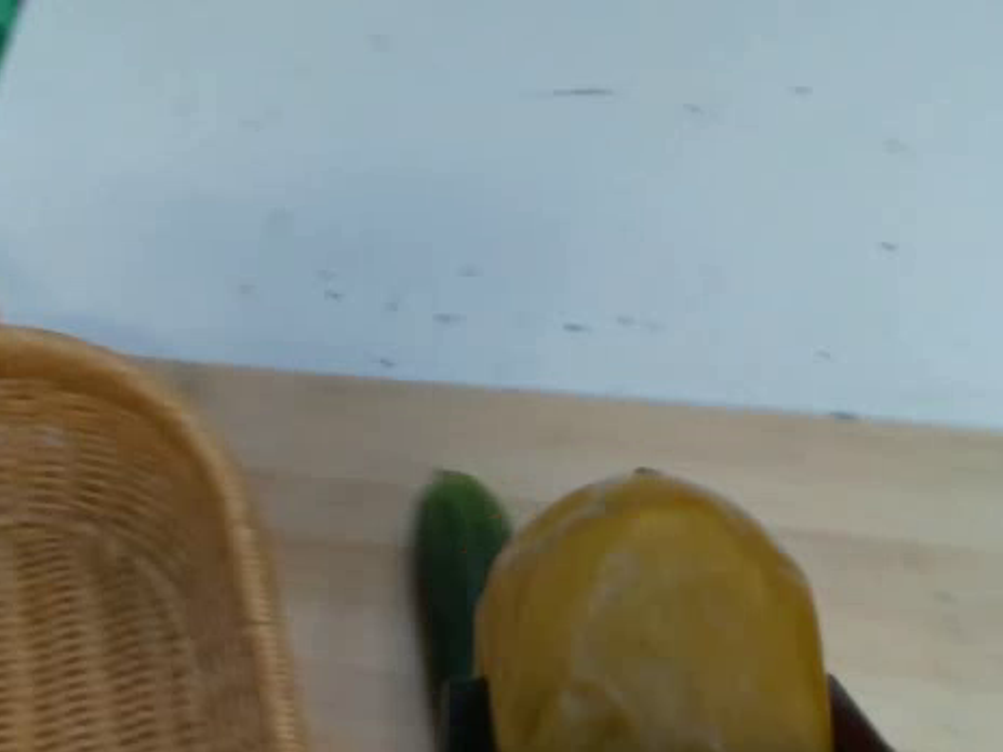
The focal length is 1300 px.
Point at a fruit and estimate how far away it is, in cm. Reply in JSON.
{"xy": [658, 716], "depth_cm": 14.7}
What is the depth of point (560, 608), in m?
0.16
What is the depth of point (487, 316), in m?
0.52
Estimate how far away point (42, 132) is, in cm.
62.0
